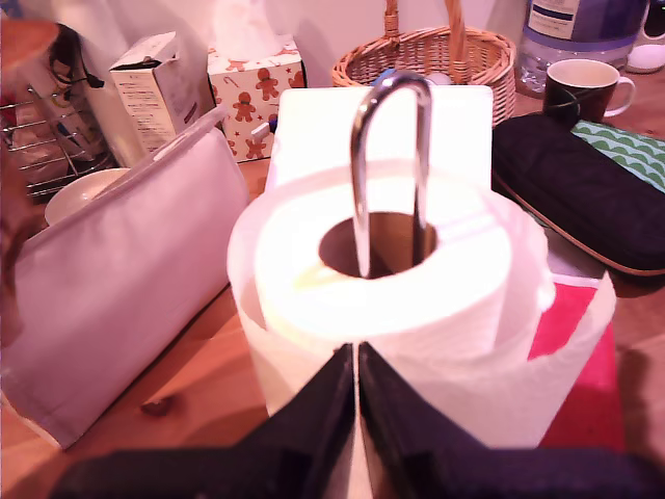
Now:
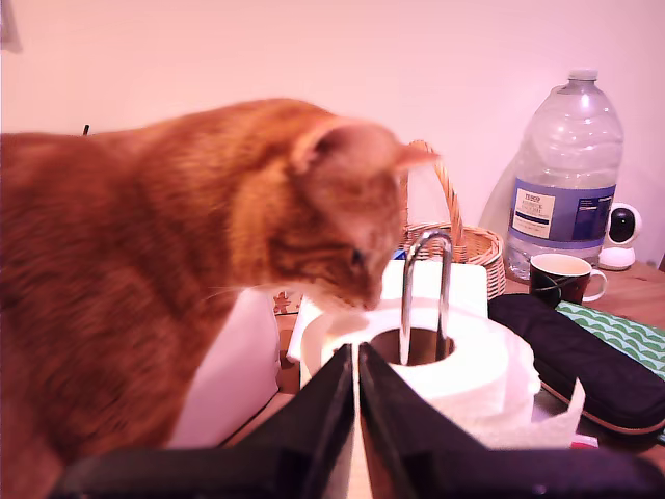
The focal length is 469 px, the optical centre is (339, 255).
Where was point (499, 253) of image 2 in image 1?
[510, 64]
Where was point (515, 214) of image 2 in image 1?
[532, 9]
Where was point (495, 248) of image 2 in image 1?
[505, 59]
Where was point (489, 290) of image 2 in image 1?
[496, 114]
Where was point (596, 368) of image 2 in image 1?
[614, 203]
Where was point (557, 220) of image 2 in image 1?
[583, 14]
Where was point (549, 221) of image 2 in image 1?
[573, 16]
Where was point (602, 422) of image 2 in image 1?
[614, 264]
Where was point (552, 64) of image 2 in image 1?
out of view
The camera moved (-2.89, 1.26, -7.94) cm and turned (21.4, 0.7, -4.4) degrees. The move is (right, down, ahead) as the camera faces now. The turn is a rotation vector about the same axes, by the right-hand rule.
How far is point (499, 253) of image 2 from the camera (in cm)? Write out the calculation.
Same point in image 1: (510, 64)
Lens distortion: small
With the camera's turn undone = (510, 64) rotated by (-21.4, -0.7, 4.4) degrees = (499, 261)
Shift in y = 261 - 253 = 8 px, too small to triangulate
Estimated depth ≈ 63.0 cm
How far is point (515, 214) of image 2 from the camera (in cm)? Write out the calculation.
Same point in image 1: (532, 9)
Lens distortion: small
With the camera's turn undone = (532, 9) rotated by (-21.4, -0.7, 4.4) degrees = (516, 217)
Shift in y = 217 - 214 = 3 px, too small to triangulate
Estimated depth ≈ 80.8 cm
